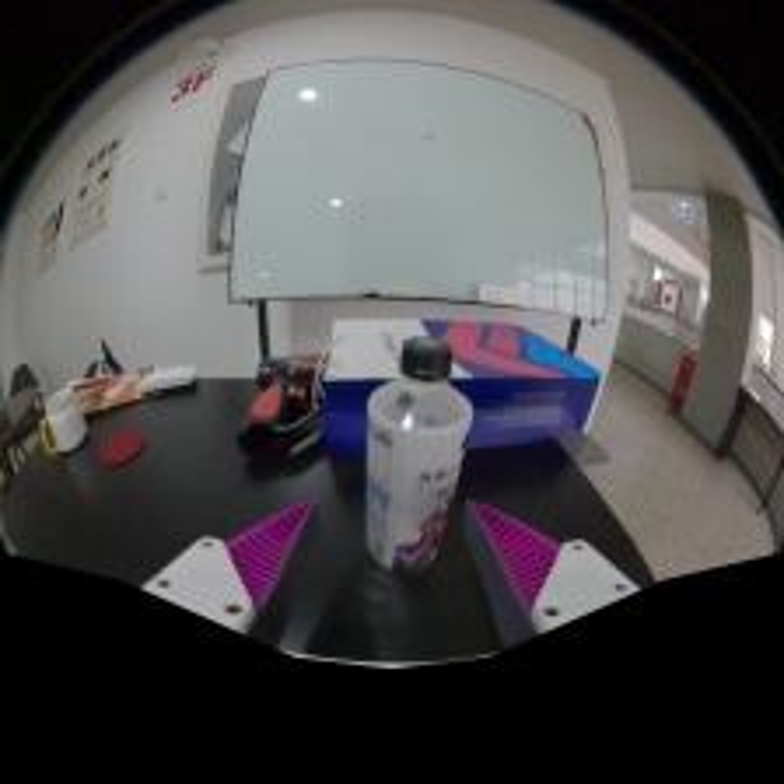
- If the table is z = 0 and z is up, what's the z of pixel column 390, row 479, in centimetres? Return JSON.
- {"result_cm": 11.1}
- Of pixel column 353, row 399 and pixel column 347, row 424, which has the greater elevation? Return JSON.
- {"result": "pixel column 353, row 399"}
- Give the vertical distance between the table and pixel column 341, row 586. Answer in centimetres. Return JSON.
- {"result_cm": 0.0}
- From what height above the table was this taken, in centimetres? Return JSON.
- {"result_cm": 24.1}
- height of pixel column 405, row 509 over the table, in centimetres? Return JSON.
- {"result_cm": 8.6}
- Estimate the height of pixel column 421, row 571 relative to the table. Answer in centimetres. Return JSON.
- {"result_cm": 0.0}
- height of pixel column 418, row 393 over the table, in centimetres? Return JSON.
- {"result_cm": 16.3}
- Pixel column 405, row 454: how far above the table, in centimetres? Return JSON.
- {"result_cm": 13.3}
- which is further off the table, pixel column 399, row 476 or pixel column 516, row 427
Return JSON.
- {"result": "pixel column 399, row 476"}
